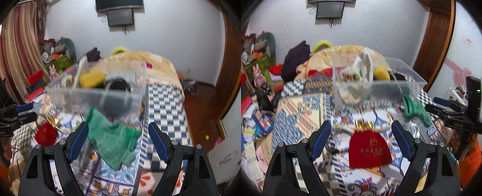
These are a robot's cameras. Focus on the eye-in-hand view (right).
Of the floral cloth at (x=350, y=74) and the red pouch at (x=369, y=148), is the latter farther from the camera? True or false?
false
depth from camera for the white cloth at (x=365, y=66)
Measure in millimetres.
Somewhere near 230 millimetres.
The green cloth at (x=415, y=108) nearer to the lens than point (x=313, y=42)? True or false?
true
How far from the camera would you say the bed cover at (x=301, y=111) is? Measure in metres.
Somewhere near 0.186 metres.
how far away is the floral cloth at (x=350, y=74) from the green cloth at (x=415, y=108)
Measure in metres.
They're about 0.171 metres apart.
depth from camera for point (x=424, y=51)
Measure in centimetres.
Maybe 165.8 centimetres.
